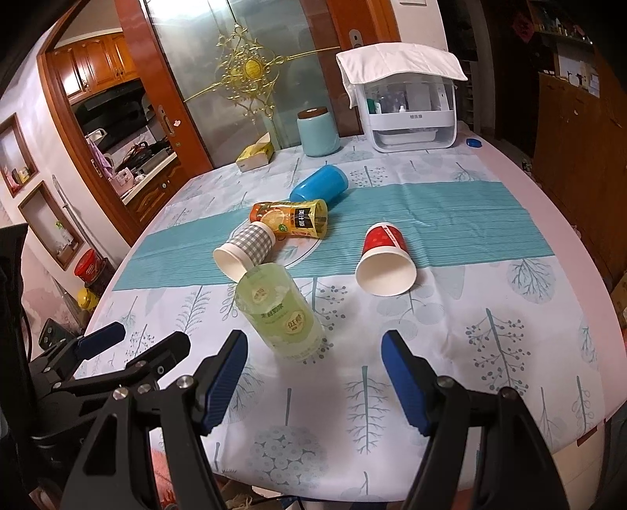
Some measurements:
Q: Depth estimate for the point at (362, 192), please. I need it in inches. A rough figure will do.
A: 18 in
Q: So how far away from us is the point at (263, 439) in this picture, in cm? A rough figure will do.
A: 21 cm
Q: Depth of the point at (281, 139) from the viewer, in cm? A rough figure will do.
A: 79 cm
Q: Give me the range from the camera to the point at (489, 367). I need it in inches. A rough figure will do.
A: 8 in
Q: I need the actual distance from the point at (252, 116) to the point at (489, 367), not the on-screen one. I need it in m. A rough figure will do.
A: 0.96 m
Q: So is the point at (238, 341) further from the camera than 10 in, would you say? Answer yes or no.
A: no
